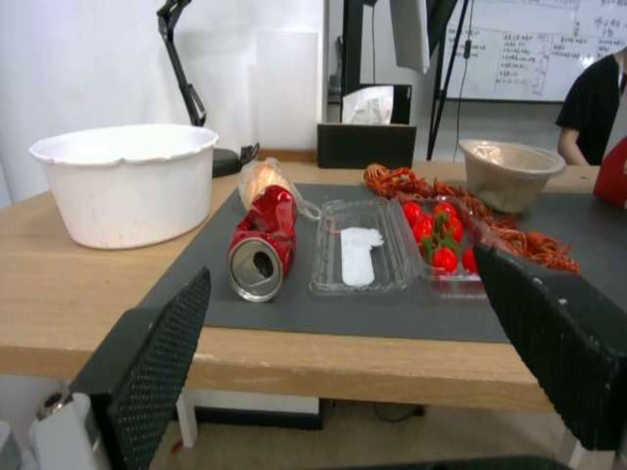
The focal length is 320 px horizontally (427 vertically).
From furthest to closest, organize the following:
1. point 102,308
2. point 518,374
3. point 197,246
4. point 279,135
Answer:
1. point 279,135
2. point 197,246
3. point 102,308
4. point 518,374

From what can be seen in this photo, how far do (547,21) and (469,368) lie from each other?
3.01 metres

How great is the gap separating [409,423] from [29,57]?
1.50 m

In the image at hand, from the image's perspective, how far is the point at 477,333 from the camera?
278 millimetres

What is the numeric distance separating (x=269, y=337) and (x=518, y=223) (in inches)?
16.89

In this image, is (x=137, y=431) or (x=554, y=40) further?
(x=554, y=40)

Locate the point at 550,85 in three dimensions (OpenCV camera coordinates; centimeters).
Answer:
(189.6, -91.5, 253.8)

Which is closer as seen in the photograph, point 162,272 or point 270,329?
point 270,329

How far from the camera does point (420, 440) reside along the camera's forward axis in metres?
1.15

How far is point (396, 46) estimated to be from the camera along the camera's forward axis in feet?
5.33

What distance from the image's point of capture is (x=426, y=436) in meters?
1.17

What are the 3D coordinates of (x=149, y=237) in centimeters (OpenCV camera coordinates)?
(-21.4, 0.0, 41.6)

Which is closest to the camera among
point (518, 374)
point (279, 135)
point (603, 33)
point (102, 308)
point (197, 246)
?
point (518, 374)

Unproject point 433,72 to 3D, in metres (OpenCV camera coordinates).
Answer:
(0.975, -1.009, 2.588)

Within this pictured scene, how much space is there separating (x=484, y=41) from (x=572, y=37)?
0.66 m

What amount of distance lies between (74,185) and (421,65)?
1.27m

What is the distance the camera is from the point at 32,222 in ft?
1.61

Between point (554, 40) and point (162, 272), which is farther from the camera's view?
point (554, 40)

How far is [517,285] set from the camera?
93 millimetres

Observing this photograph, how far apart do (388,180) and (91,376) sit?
0.56m

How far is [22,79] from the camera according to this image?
888 millimetres

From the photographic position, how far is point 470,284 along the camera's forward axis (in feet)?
1.02

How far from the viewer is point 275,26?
0.81 meters
